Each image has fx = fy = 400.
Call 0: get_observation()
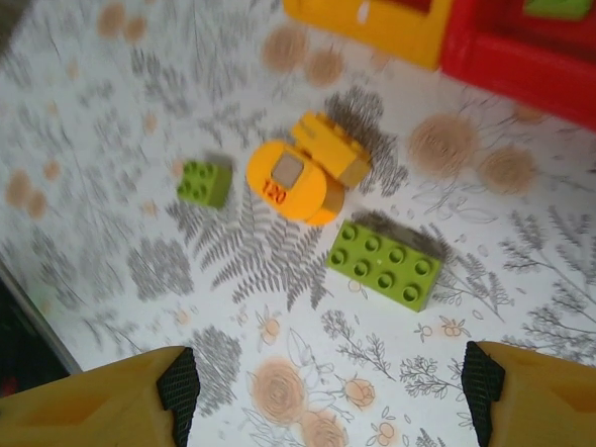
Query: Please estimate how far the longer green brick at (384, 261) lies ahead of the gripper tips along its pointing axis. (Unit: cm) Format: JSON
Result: {"value_cm": 12.7}
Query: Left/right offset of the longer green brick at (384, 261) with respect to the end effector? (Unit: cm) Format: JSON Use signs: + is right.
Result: {"right_cm": 3.4}
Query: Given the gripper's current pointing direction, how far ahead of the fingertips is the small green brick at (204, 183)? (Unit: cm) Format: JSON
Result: {"value_cm": 20.5}
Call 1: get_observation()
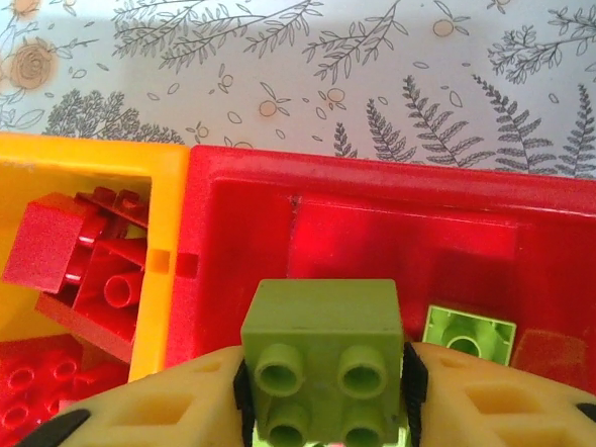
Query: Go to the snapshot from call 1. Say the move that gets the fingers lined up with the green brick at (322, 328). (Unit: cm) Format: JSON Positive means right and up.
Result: {"right_cm": -0.2, "up_cm": 1.6}
